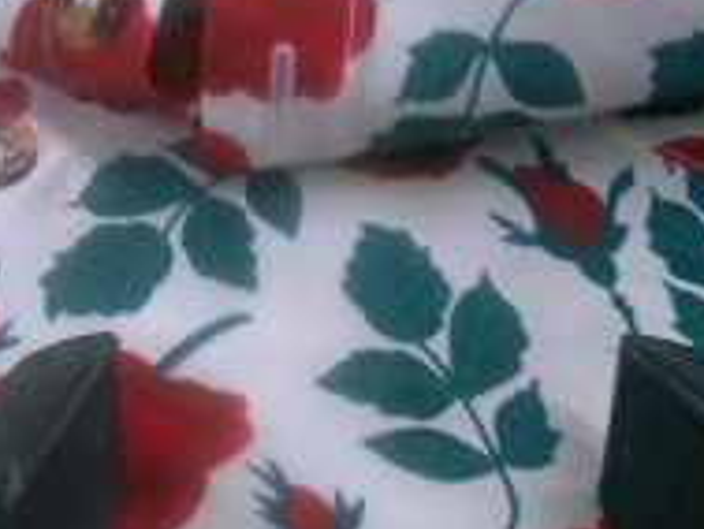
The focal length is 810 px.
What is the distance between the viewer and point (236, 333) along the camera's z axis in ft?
0.379

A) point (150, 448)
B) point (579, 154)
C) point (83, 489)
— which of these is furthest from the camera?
point (579, 154)

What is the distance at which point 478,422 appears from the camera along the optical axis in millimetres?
111

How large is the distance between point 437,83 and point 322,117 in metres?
0.018

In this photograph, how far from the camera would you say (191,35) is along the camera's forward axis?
0.398ft

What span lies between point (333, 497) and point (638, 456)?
39 mm

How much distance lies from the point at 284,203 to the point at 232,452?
0.136 feet

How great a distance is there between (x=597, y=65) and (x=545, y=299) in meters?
0.037

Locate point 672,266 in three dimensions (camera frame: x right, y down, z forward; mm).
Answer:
(49, 1, 128)

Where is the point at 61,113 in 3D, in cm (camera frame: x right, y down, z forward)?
(-4.9, -2.5, 13.5)

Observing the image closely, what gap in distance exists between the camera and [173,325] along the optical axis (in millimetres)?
115

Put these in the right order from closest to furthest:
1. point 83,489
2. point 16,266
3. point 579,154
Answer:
point 83,489 → point 16,266 → point 579,154

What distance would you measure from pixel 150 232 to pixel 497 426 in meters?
0.059

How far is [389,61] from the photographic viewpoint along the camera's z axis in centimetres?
12.4

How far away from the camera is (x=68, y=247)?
0.121m

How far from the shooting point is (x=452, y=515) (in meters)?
0.104

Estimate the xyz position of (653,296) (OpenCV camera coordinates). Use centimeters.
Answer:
(4.4, 0.5, 12.3)

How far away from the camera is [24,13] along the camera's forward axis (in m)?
0.126

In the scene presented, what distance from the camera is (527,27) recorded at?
4.97 inches

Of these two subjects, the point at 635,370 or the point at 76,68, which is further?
the point at 76,68

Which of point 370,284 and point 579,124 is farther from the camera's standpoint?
point 579,124

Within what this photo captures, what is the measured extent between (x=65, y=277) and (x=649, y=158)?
0.096m
